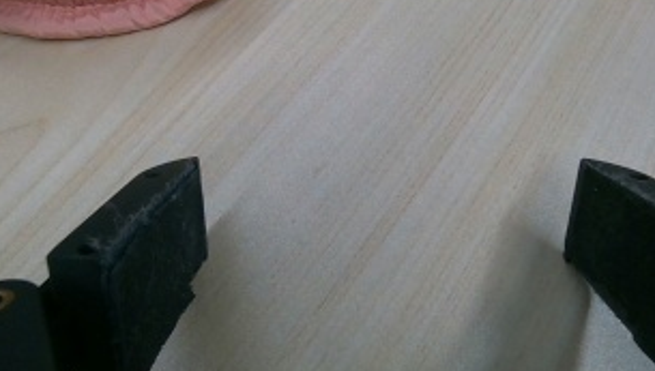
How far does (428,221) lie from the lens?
0.106 m

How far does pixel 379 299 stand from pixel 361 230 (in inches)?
0.61

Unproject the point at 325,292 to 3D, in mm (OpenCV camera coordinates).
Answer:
(0, 23, 100)

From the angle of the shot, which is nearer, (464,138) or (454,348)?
(454,348)

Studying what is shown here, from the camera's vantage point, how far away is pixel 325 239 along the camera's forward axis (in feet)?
0.345

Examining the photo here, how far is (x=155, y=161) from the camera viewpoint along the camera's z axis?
0.375ft

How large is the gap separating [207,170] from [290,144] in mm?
21

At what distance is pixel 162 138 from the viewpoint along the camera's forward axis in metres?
0.117

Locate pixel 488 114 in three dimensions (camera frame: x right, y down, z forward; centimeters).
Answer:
(4.2, -1.8, 11.8)

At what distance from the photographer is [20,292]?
0.060 meters

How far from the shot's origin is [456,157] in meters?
0.113

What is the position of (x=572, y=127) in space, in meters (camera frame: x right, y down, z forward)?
(0.063, -0.015, 0.116)

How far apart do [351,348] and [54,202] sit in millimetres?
76

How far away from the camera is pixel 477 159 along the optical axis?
112 mm

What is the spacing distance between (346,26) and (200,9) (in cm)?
4.3

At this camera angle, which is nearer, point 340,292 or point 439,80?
point 340,292

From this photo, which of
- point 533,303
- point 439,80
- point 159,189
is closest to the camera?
point 159,189

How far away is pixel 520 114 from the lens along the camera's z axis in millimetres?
117

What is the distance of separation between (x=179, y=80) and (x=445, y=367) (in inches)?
3.75

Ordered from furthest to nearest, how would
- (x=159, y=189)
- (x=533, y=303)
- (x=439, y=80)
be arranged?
(x=439, y=80)
(x=533, y=303)
(x=159, y=189)

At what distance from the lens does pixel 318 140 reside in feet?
0.380

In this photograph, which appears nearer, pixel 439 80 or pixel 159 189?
pixel 159 189

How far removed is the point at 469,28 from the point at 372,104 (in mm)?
39
